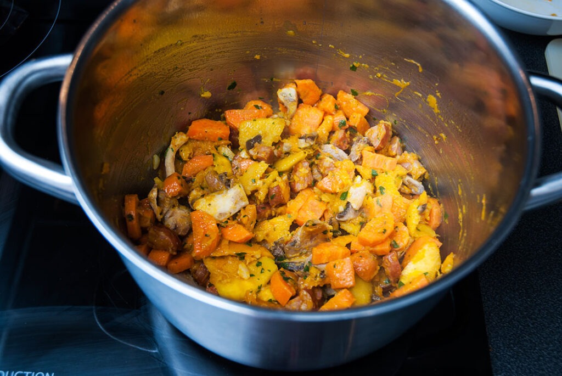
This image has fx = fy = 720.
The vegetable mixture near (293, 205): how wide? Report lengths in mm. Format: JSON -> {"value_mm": 215}
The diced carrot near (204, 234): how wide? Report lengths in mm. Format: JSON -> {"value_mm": 17}
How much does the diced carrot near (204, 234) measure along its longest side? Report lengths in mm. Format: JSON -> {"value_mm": 30}
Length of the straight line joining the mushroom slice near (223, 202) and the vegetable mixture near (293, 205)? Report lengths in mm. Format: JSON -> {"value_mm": 51}
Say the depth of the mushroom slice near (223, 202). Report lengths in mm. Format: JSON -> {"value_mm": 476}
